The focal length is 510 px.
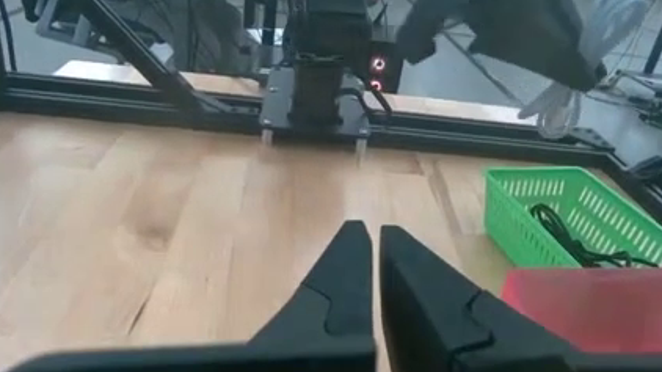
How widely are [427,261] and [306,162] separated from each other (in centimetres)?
46.2

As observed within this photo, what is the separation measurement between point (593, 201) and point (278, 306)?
30.9 cm

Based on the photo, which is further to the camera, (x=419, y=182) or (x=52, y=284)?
(x=419, y=182)

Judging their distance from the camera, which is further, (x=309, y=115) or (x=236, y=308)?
(x=309, y=115)

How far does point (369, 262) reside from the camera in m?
0.085

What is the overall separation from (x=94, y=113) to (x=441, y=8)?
0.431 m

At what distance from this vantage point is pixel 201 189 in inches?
18.64

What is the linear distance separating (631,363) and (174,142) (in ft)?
1.780

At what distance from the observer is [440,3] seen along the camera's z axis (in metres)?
0.275

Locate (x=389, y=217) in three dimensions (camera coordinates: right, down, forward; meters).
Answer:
(0.054, 0.028, 0.472)

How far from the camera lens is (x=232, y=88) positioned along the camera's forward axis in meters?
0.688

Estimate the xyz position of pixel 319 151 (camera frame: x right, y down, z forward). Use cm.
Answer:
(-1.3, -3.9, 56.9)

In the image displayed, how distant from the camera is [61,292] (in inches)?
13.40

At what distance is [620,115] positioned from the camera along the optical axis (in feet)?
11.794

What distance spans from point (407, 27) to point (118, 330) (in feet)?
0.830

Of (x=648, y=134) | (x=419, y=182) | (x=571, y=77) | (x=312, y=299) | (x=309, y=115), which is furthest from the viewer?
(x=648, y=134)

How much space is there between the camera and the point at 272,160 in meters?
0.537

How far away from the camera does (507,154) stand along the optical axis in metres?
0.615

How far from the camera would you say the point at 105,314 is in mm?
329

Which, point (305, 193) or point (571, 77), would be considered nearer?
point (571, 77)

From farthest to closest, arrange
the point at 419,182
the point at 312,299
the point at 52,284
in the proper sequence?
the point at 419,182, the point at 52,284, the point at 312,299

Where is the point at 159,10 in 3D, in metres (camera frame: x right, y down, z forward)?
(-0.624, -0.640, 1.845)

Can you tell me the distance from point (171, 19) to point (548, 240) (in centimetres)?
173.0
